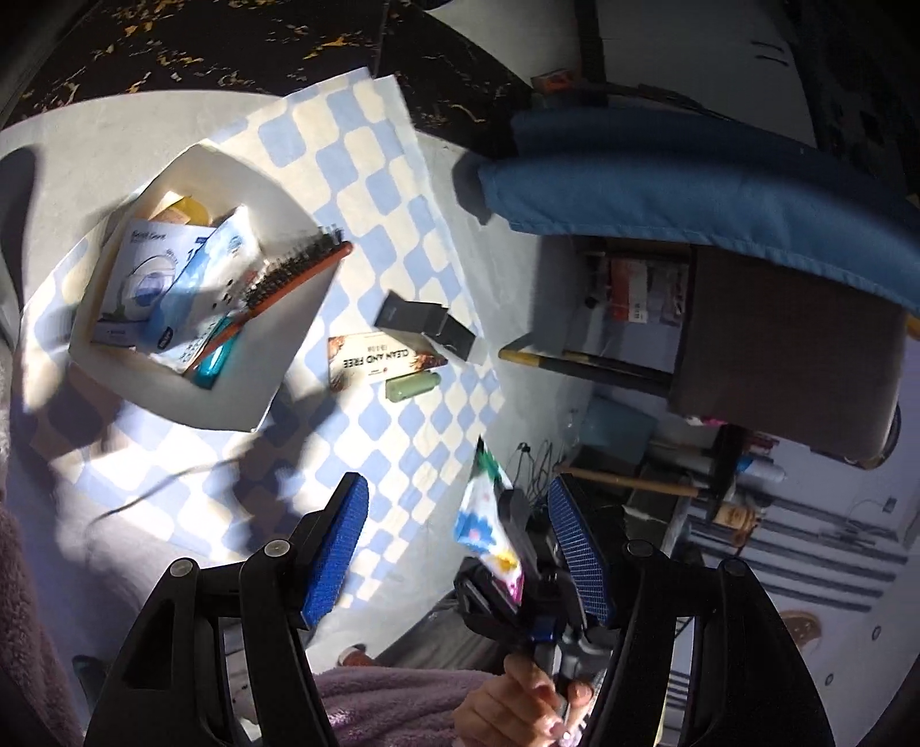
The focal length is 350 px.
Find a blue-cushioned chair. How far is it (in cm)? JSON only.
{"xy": [690, 184], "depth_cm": 31.7}
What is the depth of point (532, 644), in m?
0.181
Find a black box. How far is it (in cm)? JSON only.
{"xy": [426, 325], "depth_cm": 42.6}
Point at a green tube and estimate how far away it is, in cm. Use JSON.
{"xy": [413, 387], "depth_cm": 54.9}
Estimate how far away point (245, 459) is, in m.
0.367
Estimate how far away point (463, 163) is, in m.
0.534
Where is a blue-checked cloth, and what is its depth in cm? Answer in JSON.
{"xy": [397, 207], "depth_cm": 45.6}
